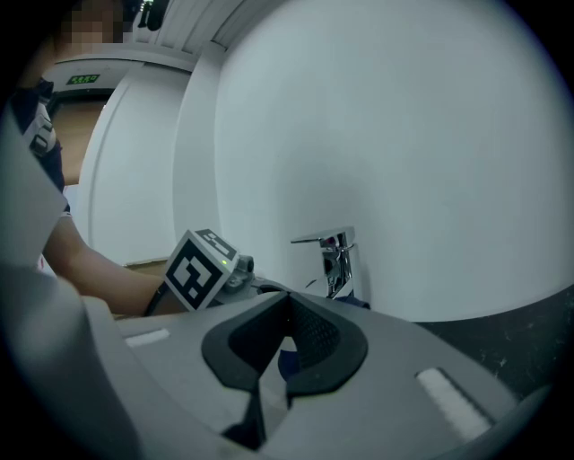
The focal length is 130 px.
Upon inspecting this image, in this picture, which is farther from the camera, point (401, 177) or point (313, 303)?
point (401, 177)

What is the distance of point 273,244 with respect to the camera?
0.362 meters

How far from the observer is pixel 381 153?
0.575ft

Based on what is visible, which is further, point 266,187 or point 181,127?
point 181,127

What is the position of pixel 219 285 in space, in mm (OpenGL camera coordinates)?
(-61, -51, -108)

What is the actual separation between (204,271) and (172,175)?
0.589 m

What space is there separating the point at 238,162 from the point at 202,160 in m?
0.262

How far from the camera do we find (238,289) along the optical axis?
5.36 inches

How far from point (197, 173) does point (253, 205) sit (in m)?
0.370

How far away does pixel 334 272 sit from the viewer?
162mm

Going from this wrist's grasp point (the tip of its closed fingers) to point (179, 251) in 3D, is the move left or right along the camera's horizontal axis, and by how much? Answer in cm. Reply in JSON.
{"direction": "left", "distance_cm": 9.8}

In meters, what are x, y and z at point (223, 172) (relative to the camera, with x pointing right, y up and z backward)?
(-0.272, 0.235, -0.519)

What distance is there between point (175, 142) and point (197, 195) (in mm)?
283

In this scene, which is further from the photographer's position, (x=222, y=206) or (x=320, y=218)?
(x=222, y=206)

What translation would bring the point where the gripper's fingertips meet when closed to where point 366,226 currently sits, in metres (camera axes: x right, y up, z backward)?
(0.137, 0.054, -0.100)

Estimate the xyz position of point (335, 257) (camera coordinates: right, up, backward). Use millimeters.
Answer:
(60, -37, -161)

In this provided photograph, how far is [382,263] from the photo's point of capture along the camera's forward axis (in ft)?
0.630

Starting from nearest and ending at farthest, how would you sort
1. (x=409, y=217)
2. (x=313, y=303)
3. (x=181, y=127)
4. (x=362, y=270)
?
(x=313, y=303) → (x=409, y=217) → (x=362, y=270) → (x=181, y=127)

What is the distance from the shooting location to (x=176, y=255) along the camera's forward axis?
11.0 cm

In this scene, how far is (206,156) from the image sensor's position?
1.828 feet

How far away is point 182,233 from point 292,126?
1.766 ft

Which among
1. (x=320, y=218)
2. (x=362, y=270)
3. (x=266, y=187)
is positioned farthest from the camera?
(x=266, y=187)

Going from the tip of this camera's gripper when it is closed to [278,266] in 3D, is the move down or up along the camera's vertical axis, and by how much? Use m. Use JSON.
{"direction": "down", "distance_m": 0.051}

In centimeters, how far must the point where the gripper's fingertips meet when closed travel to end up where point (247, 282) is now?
7.8

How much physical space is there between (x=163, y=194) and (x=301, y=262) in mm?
703

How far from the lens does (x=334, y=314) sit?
68 millimetres

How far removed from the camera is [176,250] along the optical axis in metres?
0.111
